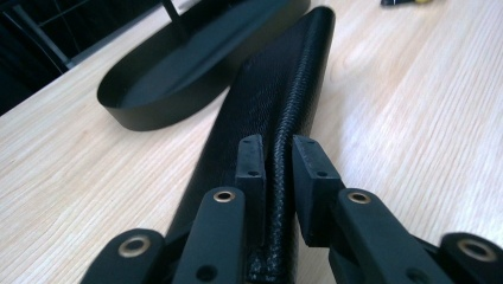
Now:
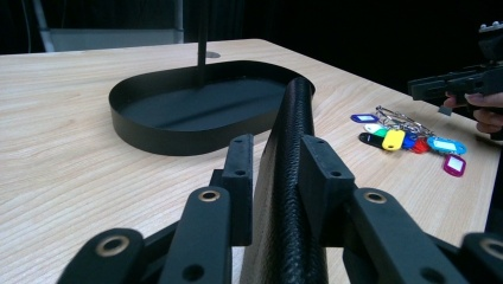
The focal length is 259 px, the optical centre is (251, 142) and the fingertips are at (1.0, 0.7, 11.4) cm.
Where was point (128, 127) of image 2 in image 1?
[129, 115]
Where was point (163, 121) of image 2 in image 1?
[160, 92]
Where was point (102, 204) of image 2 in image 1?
[124, 195]
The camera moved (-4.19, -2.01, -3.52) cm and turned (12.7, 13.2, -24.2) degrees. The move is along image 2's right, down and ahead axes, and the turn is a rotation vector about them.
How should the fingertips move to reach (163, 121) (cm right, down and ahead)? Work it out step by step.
Same point in image 1: (160, 92)
Lens distortion: small
Corrected for the turn = (160, 92) rotated by (-12.7, -13.2, 24.2) degrees = (112, 98)
Parallax in x = 112 - 163 = -51 px
Pixels from centre = 112 - 251 = -139 px
Depth = (focal length × move right - pixels from centre × move ahead) / parallax = (259 × (-4.19) - (-139) × (-3.52)) / (-51) = (-1085.21 - 489.28) / (-51) = -1574.49 / (-51) = 30.9 cm
Right of the camera ≈ -10.7 cm
Down from the camera ≈ -2.5 cm
Offset = (right, down, depth) - fingertips = (-10.7, -2.5, 30.9) - (1.0, 0.7, 11.4) = (-11.7, -3.2, 19.5) cm
Would the fingertips close on that exact spot? no
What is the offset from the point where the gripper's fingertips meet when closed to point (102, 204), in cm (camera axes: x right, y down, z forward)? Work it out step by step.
Same point in image 1: (124, 195)
Lens distortion: small
Corrected for the turn = (124, 195) rotated by (-12.7, -13.2, 24.2) degrees = (3, 185)
Parallax in x = 3 - 102 = -99 px
Pixels from centre = 3 - 251 = -248 px
Depth = (focal length × move right - pixels from centre × move ahead) / parallax = (259 × (-4.19) - (-248) × (-3.52)) / (-99) = (-1085.21 - 872.96) / (-99) = -1958.17 / (-99) = 19.8 cm
Right of the camera = (x - centre x) × depth / focal length = (102 - 251) × 19.8 / 259 = -11.4 cm
Down from the camera = (y - centre y) × depth / focal length = (204 - 142) × 19.8 / 259 = 4.7 cm
Offset = (right, down, depth) - fingertips = (-11.4, 4.7, 19.8) - (1.0, 0.7, 11.4) = (-12.4, 4.0, 8.4) cm
Would the fingertips close on that exact spot? no
